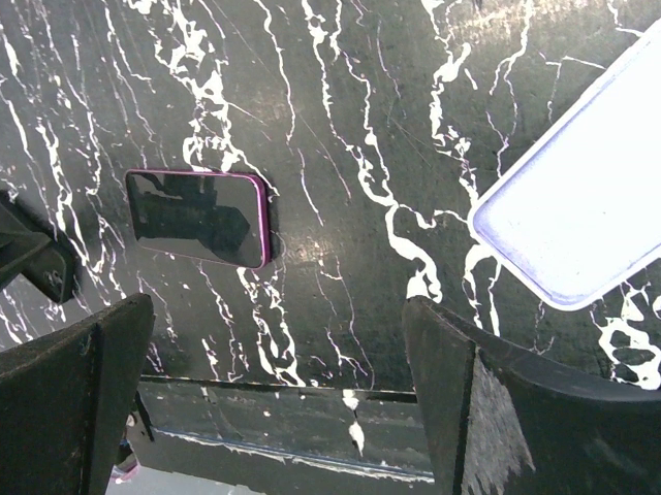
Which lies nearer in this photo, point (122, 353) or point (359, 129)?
point (122, 353)

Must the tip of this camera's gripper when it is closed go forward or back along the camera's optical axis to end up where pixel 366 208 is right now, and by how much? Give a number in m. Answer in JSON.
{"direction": "forward", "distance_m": 0.138}

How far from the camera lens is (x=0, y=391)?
0.227 feet

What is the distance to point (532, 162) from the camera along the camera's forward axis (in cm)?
23.3

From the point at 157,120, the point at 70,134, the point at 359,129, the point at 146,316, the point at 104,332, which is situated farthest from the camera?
the point at 70,134

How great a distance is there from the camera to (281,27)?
0.273 metres

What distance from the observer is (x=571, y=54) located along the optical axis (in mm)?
213

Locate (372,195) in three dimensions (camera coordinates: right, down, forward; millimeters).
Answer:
(25, -32, 282)

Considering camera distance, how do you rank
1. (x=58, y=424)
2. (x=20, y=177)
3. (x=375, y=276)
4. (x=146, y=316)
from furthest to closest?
(x=20, y=177) → (x=375, y=276) → (x=146, y=316) → (x=58, y=424)

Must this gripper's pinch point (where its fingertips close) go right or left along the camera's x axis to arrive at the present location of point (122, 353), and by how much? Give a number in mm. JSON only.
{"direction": "left", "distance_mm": 39}

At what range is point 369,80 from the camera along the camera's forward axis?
25.9 cm

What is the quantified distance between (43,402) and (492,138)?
228mm

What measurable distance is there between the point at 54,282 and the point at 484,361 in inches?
20.80

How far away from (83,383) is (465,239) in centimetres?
21.7

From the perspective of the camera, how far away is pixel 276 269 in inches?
13.29

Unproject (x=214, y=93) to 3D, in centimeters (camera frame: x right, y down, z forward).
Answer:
(-8.2, -10.9, 31.1)

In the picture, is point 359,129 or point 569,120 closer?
point 569,120

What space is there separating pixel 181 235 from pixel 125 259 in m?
0.094

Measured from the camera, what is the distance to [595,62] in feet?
0.690

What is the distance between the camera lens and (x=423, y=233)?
27.5 cm

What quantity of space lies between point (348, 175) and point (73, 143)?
28.2 centimetres

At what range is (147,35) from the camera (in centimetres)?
32.1

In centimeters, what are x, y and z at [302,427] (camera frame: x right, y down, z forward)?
(-2.5, 15.6, 38.5)

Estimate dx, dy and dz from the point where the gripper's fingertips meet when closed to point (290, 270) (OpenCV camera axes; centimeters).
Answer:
(-1.2, -0.2, 18.3)

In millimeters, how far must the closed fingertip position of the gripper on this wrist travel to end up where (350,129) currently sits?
158

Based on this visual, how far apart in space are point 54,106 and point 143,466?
434 mm

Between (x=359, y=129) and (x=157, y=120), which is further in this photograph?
(x=157, y=120)
